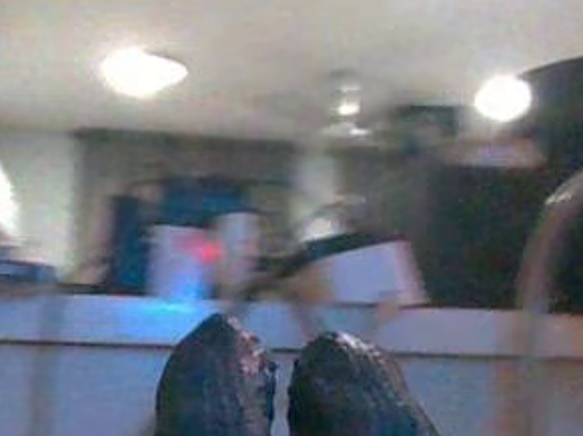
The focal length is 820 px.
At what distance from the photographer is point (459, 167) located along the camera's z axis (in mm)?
783

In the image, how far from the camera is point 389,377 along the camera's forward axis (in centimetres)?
8.8

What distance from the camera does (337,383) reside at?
0.276ft

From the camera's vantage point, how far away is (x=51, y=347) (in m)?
0.571

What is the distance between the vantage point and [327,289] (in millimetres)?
606

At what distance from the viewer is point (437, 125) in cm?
91.4

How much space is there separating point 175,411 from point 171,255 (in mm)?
591

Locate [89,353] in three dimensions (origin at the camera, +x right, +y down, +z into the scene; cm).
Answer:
(-14.9, 10.0, 57.8)

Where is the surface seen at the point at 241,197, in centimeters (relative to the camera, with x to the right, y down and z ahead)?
(-4.2, -1.6, 66.7)

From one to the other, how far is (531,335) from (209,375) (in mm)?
565

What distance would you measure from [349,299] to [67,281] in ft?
0.691

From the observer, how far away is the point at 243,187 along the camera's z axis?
2.226 ft

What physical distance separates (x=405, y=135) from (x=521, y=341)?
1.221 ft

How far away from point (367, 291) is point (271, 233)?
0.104m

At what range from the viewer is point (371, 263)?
0.605 m

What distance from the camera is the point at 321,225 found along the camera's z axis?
0.667 m

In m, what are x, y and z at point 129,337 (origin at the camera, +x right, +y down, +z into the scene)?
(-0.119, 0.087, 0.577)
